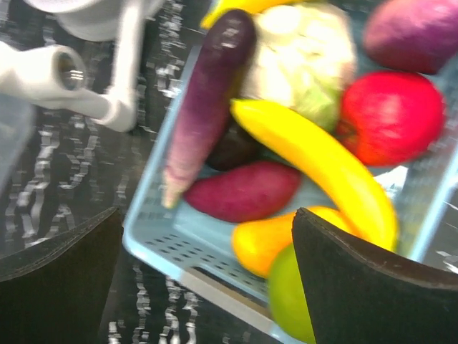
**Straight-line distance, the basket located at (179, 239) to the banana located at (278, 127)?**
The distance is about 15.4cm.

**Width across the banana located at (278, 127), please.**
My estimate is 3.5cm.

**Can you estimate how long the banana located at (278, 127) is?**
close to 14.4cm

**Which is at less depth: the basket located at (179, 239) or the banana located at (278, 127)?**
The banana is closer.

